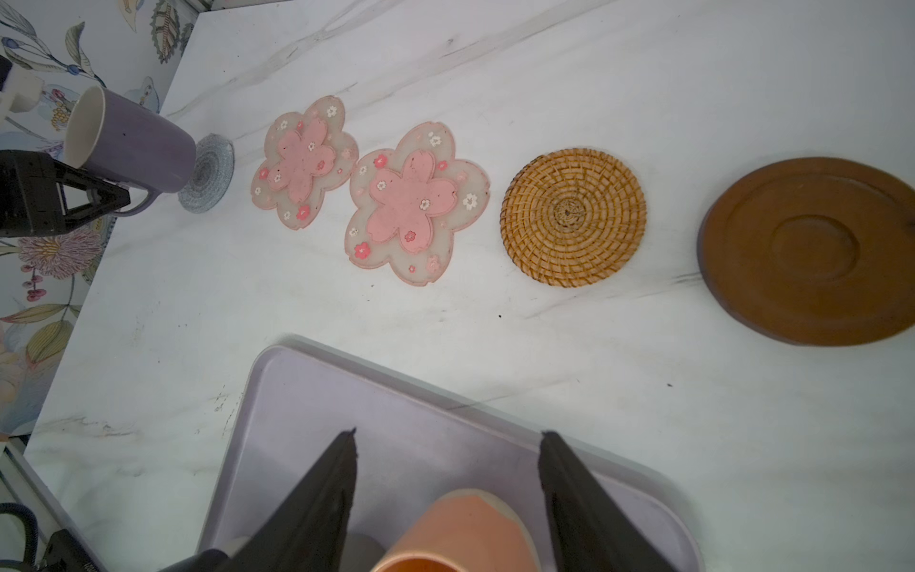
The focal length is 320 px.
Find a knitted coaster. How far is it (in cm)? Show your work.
Location: (210, 173)
Endpoints: (194, 213), (223, 136)
Size in pixels = sqrt((223 - 194)^2 + (213 - 136)^2) = 82 px
True size ≈ 10.6 cm
Distance = focal length * true size / size in pixels = 320 * 10.6 / 82 = 41.4 cm
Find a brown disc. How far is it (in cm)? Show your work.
Location: (811, 250)
Endpoints: (805, 158), (805, 345)
Size in pixels = 345 - 158 = 187 px
True size ≈ 10.9 cm
Distance = focal length * true size / size in pixels = 320 * 10.9 / 187 = 18.7 cm
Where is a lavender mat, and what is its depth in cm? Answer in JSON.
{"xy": [395, 410], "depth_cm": 27.4}
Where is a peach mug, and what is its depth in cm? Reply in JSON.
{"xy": [465, 529], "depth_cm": 17.7}
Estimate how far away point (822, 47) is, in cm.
21.8
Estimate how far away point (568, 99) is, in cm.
27.6
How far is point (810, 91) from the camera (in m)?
0.21
